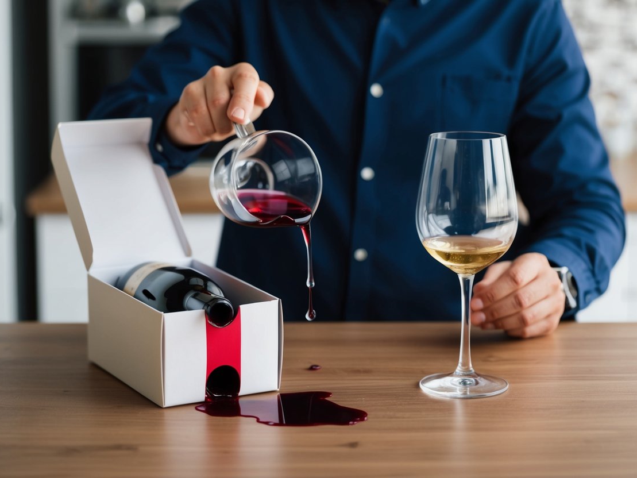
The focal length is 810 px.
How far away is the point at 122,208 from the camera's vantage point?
3.57ft

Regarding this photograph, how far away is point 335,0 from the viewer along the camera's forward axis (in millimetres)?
1470

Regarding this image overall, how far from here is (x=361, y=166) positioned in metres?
1.44

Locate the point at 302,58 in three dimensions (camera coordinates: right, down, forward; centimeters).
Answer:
(-3, -33, 148)

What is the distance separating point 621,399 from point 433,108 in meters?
0.72

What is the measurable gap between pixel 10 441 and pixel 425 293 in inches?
34.1

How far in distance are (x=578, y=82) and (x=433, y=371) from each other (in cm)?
72

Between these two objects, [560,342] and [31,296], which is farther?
[31,296]

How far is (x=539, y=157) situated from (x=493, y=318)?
17.6 inches

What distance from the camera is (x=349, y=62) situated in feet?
4.78

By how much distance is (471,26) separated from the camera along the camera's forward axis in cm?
147

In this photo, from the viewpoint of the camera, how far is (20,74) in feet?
8.20

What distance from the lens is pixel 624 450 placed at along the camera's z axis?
749 millimetres

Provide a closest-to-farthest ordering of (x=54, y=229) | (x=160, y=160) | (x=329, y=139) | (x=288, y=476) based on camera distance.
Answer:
(x=288, y=476) < (x=160, y=160) < (x=329, y=139) < (x=54, y=229)

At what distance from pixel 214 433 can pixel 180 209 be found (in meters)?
1.49

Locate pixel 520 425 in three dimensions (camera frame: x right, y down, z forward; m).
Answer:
(0.20, 0.18, 0.81)

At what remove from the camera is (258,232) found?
4.94ft

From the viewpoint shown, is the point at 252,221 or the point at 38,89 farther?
the point at 38,89

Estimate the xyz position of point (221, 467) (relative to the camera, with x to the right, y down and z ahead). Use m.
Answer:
(-0.08, 0.20, 0.71)

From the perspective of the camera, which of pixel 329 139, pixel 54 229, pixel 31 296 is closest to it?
pixel 329 139

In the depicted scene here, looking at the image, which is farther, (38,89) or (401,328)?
(38,89)

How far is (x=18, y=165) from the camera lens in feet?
8.14

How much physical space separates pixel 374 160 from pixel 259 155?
45 cm
